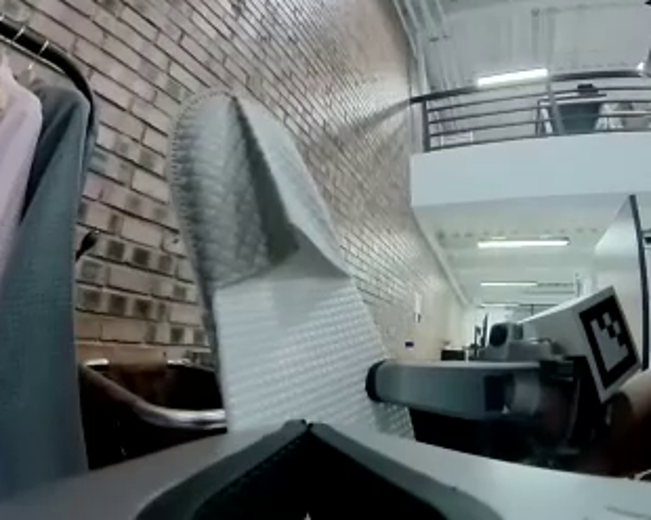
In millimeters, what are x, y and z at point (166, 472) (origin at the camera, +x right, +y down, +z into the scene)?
(-41, 56, 67)

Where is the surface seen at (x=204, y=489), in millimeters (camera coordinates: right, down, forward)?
(-28, 55, 62)

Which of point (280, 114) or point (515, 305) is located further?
point (515, 305)

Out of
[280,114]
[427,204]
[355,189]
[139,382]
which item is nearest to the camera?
[139,382]

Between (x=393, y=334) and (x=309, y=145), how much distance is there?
177.5 centimetres

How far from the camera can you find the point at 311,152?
146.0 cm

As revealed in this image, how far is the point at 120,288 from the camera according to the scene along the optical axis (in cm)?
64.6

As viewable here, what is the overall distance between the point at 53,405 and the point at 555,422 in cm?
34.0

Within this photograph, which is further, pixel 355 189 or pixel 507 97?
pixel 507 97

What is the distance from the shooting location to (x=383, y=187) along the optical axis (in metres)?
2.425

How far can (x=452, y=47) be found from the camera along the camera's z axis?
13.742 feet

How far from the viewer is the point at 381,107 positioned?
8.232 ft

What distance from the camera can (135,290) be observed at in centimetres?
67.9

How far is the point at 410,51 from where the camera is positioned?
13.319 ft

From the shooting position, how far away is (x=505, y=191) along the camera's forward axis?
9.187 feet

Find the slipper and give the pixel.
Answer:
[265,288]

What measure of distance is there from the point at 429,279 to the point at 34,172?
13.881ft

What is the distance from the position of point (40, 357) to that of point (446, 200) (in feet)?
10.780
